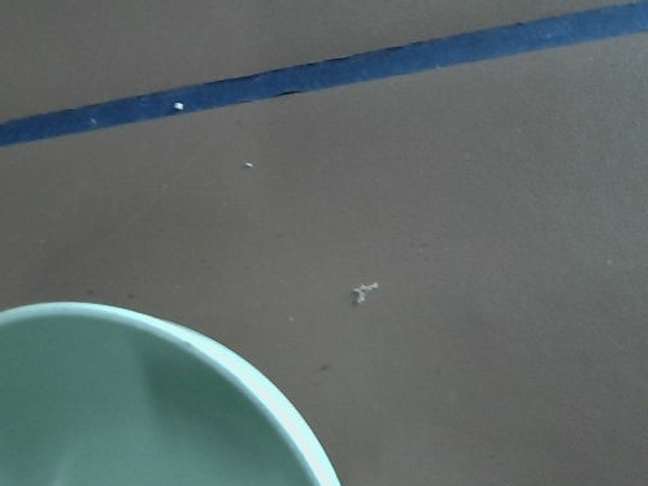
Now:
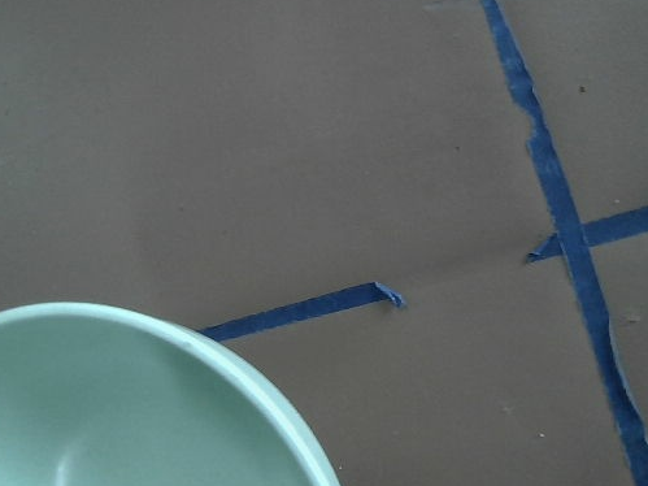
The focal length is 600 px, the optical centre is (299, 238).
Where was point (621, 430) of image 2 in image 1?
out of view
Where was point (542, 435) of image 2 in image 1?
out of view
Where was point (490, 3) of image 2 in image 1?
out of view
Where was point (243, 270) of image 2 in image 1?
out of view
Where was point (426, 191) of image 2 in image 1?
out of view
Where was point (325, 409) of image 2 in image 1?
out of view
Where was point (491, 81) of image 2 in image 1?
out of view
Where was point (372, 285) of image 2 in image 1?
out of view
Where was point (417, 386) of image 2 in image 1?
out of view
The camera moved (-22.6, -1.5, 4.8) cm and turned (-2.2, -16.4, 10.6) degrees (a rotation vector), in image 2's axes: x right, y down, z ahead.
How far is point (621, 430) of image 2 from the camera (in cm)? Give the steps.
Match in image 1: out of view, so can't triangulate
Depth ≈ 24.1 cm
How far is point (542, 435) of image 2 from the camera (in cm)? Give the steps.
Match in image 1: out of view, so can't triangulate
Depth ≈ 25.6 cm
